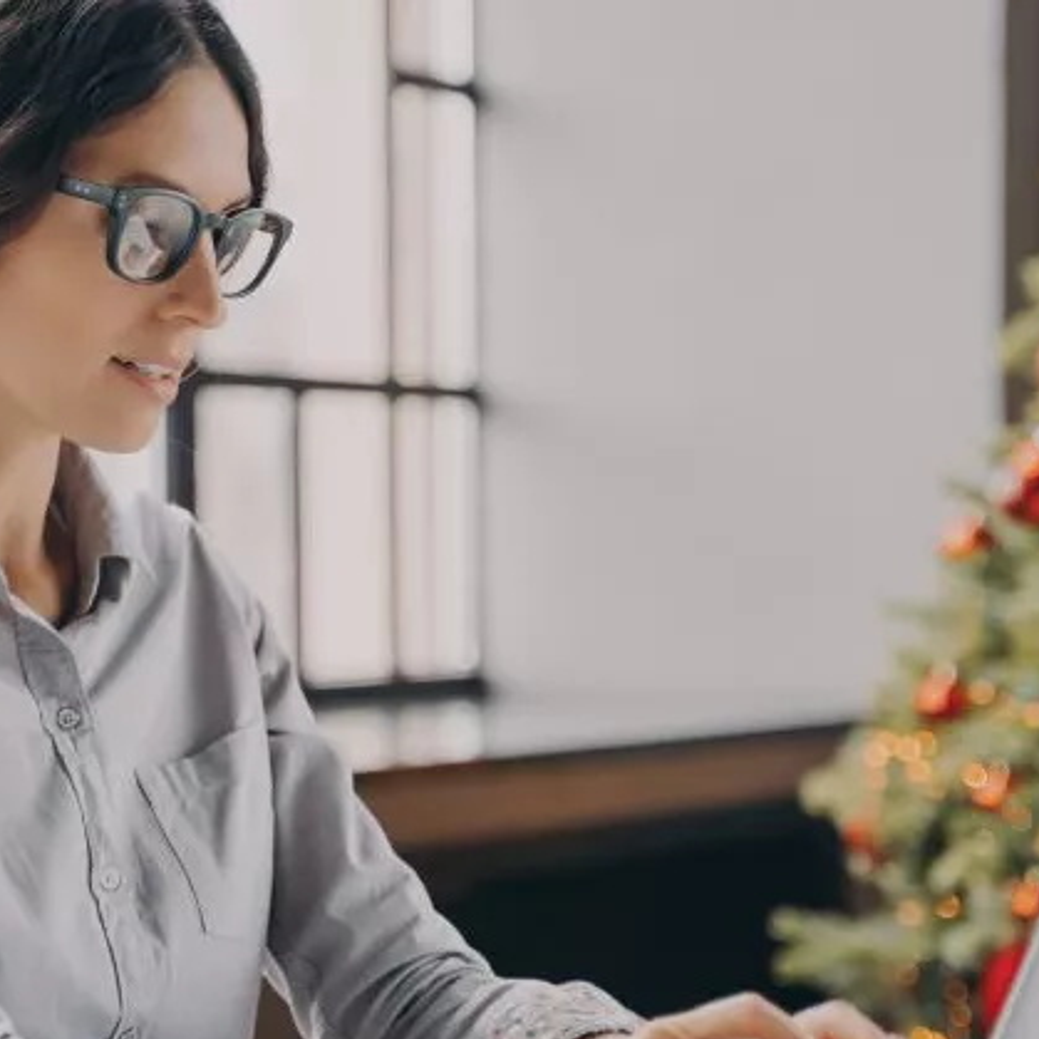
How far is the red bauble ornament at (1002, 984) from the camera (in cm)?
321.7
